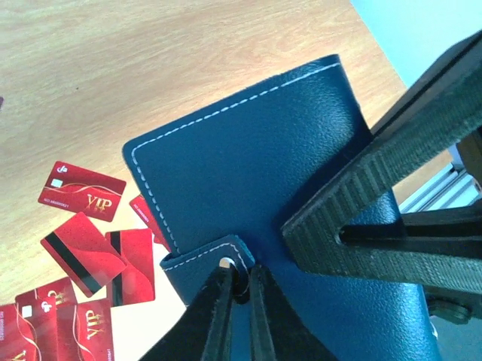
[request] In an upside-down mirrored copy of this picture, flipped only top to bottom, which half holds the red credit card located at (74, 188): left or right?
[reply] left
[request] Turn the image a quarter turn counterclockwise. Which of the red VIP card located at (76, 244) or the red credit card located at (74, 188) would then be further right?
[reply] the red VIP card
